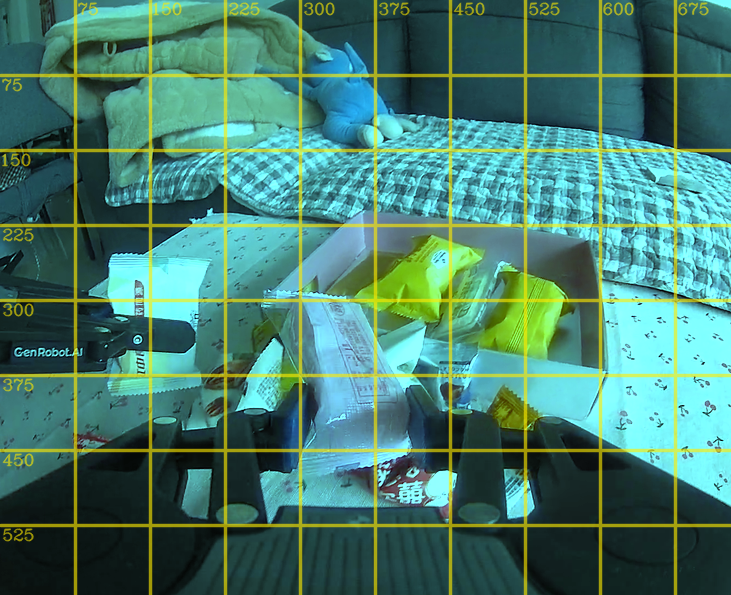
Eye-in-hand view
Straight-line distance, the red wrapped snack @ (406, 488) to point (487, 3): 101.2 cm.
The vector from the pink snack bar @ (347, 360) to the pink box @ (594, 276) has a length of 26.8 cm.
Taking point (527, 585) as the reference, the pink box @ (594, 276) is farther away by 27.4 cm.
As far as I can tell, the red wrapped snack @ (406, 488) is 19.2 cm from the camera.
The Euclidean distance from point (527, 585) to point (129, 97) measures 102.3 cm.
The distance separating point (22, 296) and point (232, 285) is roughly 27.0 cm.
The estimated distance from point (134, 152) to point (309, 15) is 68.9 cm.
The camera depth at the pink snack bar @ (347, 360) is 14.3 cm.
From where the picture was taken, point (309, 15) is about 99.6 cm away.
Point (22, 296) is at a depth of 16.9 cm.
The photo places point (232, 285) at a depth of 43.5 cm.
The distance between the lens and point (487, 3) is 76.0 cm.
